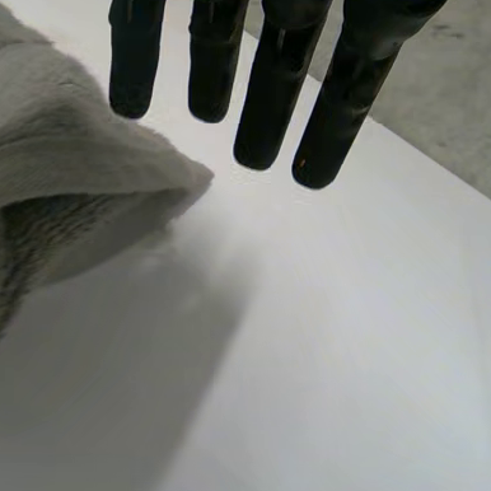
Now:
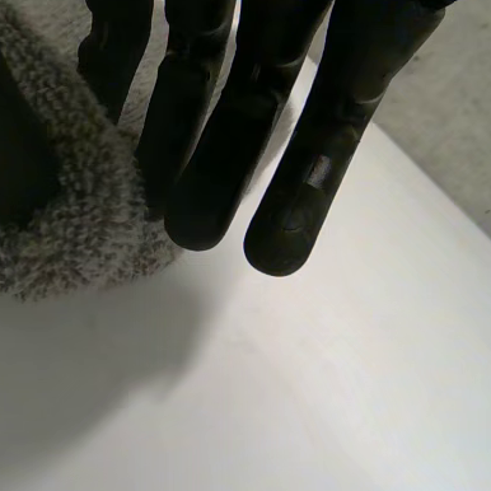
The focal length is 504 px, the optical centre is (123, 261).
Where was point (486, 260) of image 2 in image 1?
[373, 143]
